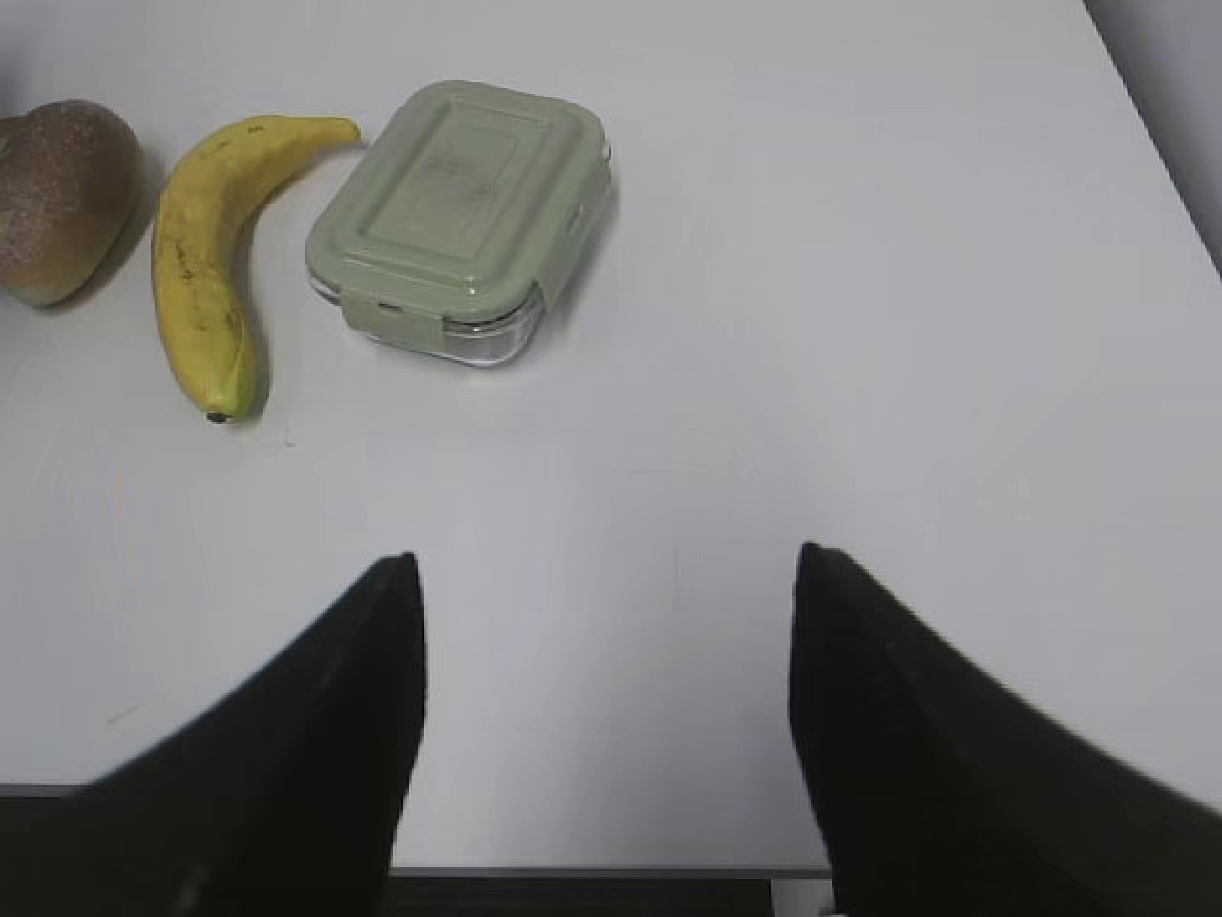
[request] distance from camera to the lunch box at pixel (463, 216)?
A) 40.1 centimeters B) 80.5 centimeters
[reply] A
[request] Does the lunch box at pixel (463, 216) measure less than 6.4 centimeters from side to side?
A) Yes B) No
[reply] B
